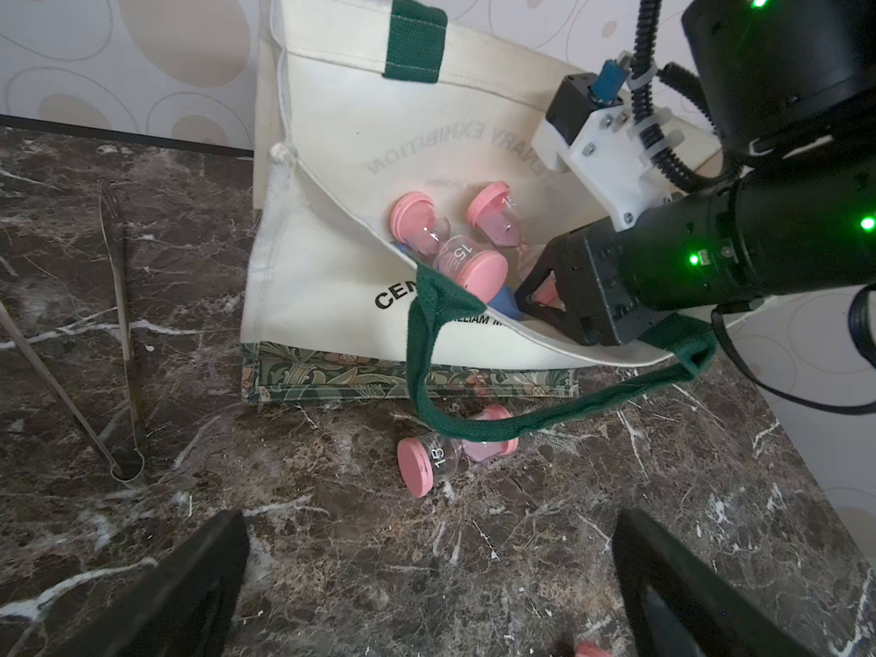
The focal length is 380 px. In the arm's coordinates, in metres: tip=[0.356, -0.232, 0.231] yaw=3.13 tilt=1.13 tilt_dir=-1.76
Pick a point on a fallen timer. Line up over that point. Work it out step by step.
Fallen timer: at (455, 453)
Where the gripper would land: (315, 582)
Offset right in the picture: about 0.094 m
Offset up in the picture: about 0.083 m
Picture right, in the arm's axes = (cos(yaw), sin(yaw)) = (cos(3.13), sin(3.13)) = (-1.000, 0.012)
Picture up, in the arm's axes = (-sin(yaw), cos(yaw)) = (-0.012, -1.000)
Move = offset right * picture right + offset up * picture up = 0.094 * (-1.000, 0.012) + 0.083 * (-0.012, -1.000) = (-0.095, -0.082) m
Target = tip + move = (0.356, -0.232) + (-0.095, -0.082) = (0.261, -0.314) m
Distance to move = sqrt((-0.095)^2 + (-0.082)^2) = 0.125 m
Lined up to begin with (within 0.02 m)? 0.125 >= 0.02, so no
